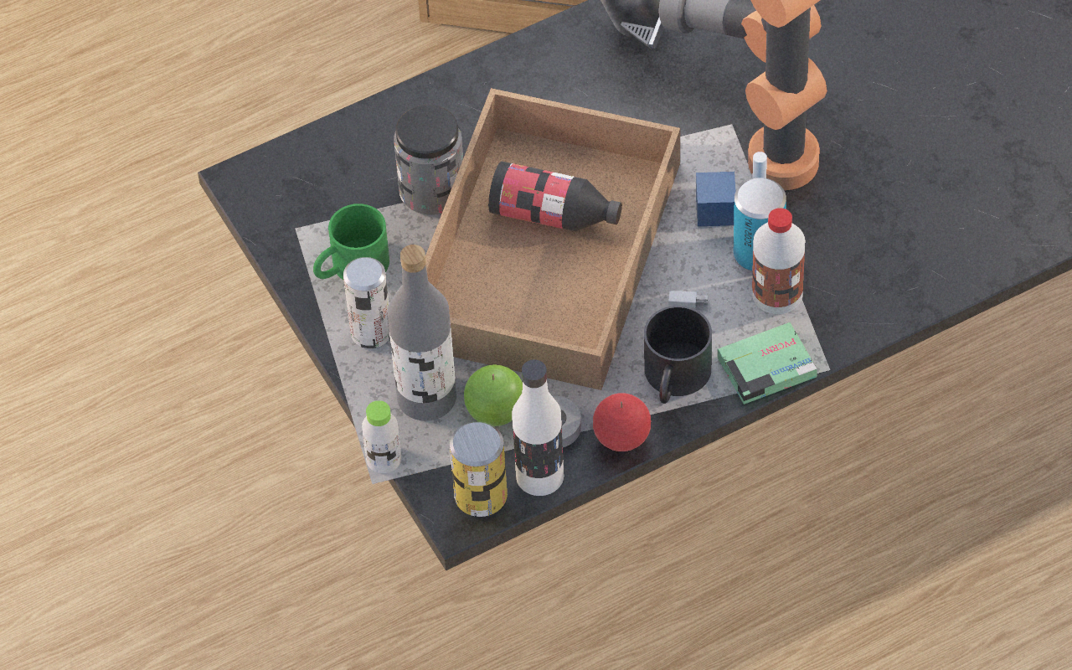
| the surface at (672,620) or the bottle at pixel (381,438) in front | The bottle at pixel (381,438) |
| the surface at (569,245)–the mug at pixel (354,239) distance | 1 foot |
| nearer of the cube at pixel (715,198) and the surface at (325,389) | The cube at pixel (715,198) |
